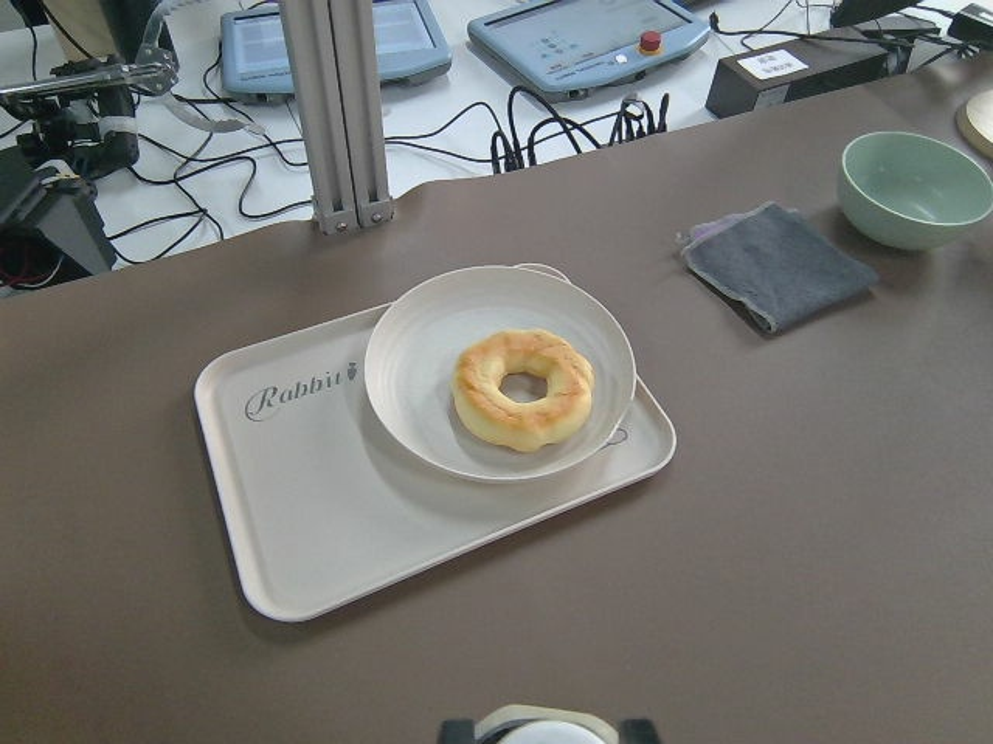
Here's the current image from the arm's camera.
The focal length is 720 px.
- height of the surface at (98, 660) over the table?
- ~0.0 cm
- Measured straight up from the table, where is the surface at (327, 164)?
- ~7.1 cm
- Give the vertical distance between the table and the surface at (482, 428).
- ~2.8 cm
